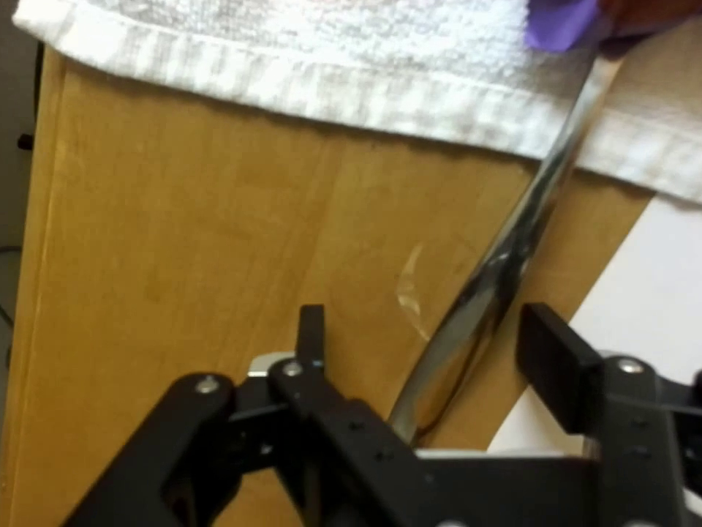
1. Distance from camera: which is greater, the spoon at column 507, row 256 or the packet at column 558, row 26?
the spoon
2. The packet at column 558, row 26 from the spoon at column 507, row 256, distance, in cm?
6 centimeters
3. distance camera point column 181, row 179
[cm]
16 centimeters
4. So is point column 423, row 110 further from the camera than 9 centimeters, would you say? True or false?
true
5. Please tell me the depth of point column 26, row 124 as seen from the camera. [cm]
95 centimeters
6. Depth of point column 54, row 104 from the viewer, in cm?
16 centimeters
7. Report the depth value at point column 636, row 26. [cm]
13 centimeters
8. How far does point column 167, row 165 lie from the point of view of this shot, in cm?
16 centimeters
